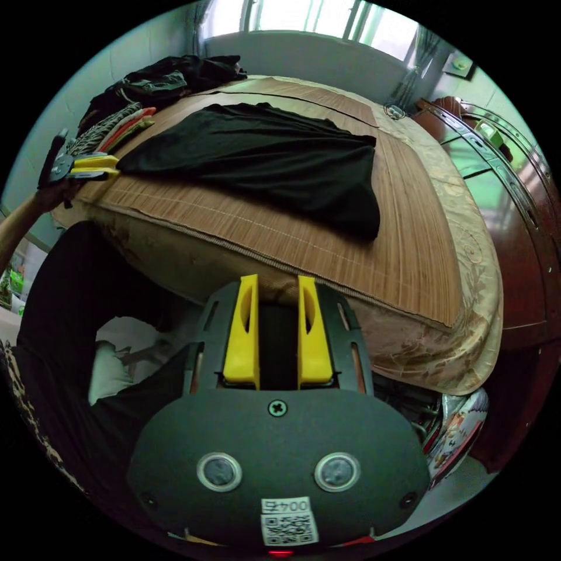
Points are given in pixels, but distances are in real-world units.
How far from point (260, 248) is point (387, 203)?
294mm

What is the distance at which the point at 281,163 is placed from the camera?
0.258m

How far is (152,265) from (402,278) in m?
0.455

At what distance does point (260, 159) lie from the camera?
261mm

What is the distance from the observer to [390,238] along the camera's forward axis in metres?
0.250

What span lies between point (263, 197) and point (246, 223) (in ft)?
0.188

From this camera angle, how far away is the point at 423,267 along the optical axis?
237 mm

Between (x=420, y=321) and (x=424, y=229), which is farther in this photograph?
(x=424, y=229)

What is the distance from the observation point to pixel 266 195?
232mm

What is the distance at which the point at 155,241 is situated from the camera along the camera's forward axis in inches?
8.45

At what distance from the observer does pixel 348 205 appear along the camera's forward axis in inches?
9.33

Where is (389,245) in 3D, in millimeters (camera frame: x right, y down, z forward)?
(188, -67, 244)

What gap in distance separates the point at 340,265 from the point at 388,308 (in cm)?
9.8

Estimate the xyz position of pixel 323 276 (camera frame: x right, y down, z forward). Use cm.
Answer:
(5.4, -1.0, 21.0)

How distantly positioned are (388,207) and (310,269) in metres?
0.244

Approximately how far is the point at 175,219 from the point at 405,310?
0.380 metres

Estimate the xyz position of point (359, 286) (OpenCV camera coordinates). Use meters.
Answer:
(0.109, 0.003, 0.213)

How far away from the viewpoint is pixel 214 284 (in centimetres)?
24.5

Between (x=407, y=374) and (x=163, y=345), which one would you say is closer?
(x=407, y=374)

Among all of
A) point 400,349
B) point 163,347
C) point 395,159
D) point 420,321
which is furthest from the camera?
point 163,347

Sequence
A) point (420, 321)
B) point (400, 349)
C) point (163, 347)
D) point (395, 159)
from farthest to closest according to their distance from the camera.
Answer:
1. point (163, 347)
2. point (395, 159)
3. point (400, 349)
4. point (420, 321)

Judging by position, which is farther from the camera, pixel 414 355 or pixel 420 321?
pixel 414 355

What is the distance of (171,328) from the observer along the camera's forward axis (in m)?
0.725
